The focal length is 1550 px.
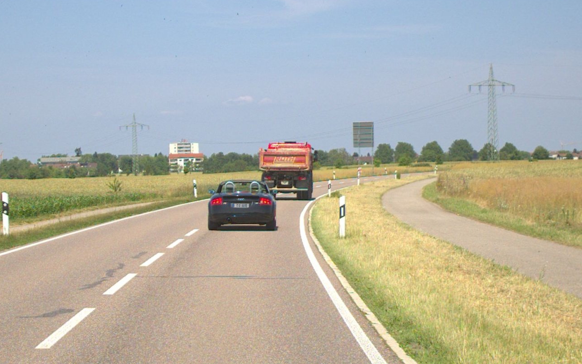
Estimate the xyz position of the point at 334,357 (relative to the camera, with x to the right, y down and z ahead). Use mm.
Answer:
(355, 1420, 12626)

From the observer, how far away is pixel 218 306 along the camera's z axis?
17.4m

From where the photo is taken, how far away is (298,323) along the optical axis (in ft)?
51.3

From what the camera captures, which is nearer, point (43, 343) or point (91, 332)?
point (43, 343)

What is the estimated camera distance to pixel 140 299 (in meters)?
18.2

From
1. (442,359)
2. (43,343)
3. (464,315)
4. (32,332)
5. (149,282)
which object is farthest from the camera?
(149,282)

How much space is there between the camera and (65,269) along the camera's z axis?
23648mm

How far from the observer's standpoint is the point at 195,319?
51.7 ft

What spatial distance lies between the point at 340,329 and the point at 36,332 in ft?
9.56

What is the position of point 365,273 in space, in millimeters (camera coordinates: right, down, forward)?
(1093, 1321, 22647)

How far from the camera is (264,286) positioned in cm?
2008

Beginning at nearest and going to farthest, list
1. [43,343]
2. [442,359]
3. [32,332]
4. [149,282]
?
[442,359] < [43,343] < [32,332] < [149,282]

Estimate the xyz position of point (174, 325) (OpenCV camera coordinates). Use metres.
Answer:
(-1.15, 1.40, 15.22)

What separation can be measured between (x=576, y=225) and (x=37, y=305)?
28178 millimetres

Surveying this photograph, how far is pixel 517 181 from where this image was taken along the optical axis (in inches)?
2751

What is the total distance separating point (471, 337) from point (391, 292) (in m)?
5.12

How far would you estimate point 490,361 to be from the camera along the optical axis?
12070 millimetres

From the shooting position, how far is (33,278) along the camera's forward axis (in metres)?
21.3

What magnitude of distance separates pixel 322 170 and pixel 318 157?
792 millimetres

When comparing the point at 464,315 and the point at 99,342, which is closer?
the point at 99,342

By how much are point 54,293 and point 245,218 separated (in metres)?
20.4

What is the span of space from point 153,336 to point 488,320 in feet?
11.0

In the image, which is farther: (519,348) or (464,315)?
(464,315)
